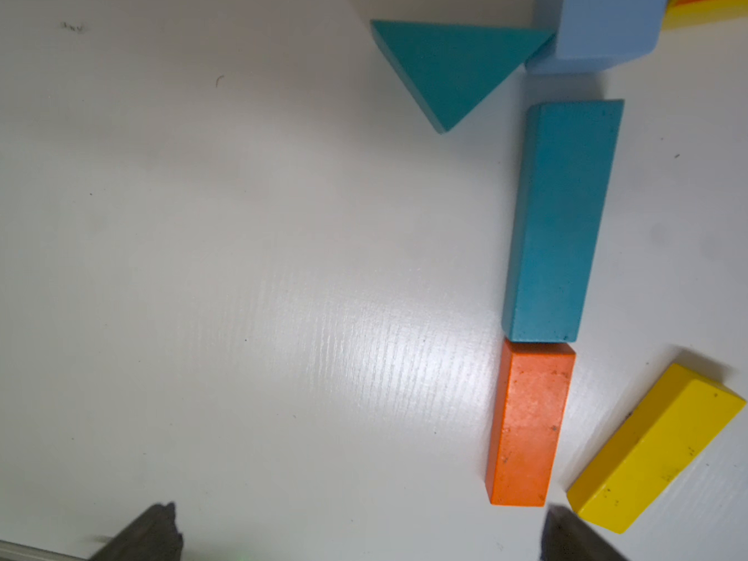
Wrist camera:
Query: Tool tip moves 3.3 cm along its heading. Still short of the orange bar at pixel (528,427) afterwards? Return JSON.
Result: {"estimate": true}
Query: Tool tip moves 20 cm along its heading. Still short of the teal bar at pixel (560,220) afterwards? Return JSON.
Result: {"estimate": false}
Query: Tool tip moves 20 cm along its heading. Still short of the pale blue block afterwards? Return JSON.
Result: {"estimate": false}
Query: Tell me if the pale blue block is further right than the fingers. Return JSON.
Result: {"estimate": true}
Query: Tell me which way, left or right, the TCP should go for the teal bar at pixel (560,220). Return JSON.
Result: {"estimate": "right"}
